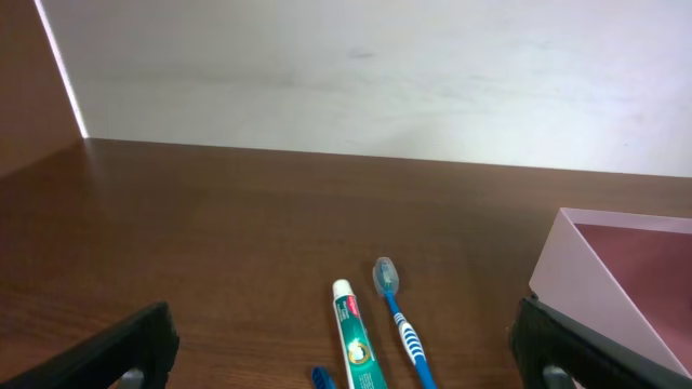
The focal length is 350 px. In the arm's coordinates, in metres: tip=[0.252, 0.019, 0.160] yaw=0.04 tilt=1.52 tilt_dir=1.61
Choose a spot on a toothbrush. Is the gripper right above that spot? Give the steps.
Toothbrush: at (385, 277)
Spot straight below the gripper: below the image
Error right in the image ≈ 0.041 m
Error up in the image ≈ 0.184 m
Image right, in the arm's axes = (cos(yaw), sin(yaw)) = (cos(0.04), sin(0.04)) = (0.999, 0.040)
Image up, in the arm's axes = (-sin(yaw), cos(yaw)) = (-0.040, 0.999)
Move = error right × image right + error up × image up = 0.041 × (0.999, 0.040) + 0.184 × (-0.040, 0.999) = (0.034, 0.185) m
New position = tip + move = (0.252, 0.019) + (0.034, 0.185) = (0.286, 0.204) m
Length of the move = √(0.034² + 0.185²) = 0.188 m
Lined up (within 0.02 m)? 0.188 ≥ 0.02, so no
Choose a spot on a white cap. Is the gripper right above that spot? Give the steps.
White cap: at (342, 290)
Spot straight below the gripper: below the image
Error right in the image ≈ 0.002 m
Error up in the image ≈ 0.163 m
Image right, in the arm's axes = (cos(yaw), sin(yaw)) = (cos(0.04), sin(0.04)) = (0.999, 0.040)
Image up, in the arm's axes = (-sin(yaw), cos(yaw)) = (-0.040, 0.999)
Move = error right × image right + error up × image up = 0.002 × (0.999, 0.040) + 0.163 × (-0.040, 0.999) = (-0.005, 0.163) m
New position = tip + move = (0.252, 0.019) + (-0.005, 0.163) = (0.247, 0.182) m
Length of the move = √((-0.005)² + 0.163²) = 0.163 m
Lined up (within 0.02 m)? 0.163 ≥ 0.02, so no
